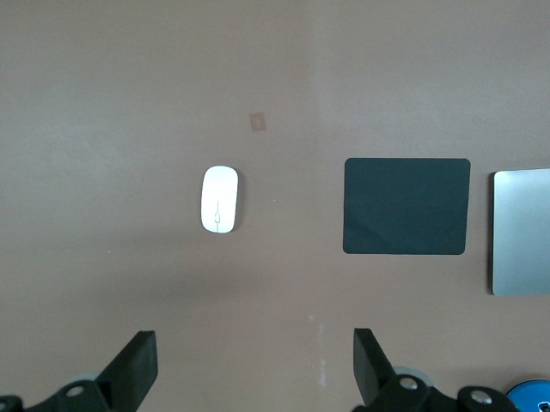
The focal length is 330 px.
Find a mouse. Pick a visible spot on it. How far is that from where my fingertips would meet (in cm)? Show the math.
Where the fingertips would meet: pixel (256, 335), depth ≈ 16.4 cm
Mouse: pixel (219, 199), depth ≈ 55.8 cm
Forward = object depth - fingertip depth = 55.8 - 16.4 = 39.4 cm
Right of the fingertips ≈ -8.7 cm
Down from the fingertips ≈ -7.9 cm
Straight-line distance = sqrt(forward^2 + right^2 + down^2) = sqrt(39.4^2 + (-8.7)^2 + (-7.9)^2) = 41.1 cm
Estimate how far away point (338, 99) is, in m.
0.543
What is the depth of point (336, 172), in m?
0.557
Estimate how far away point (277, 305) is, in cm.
58.8
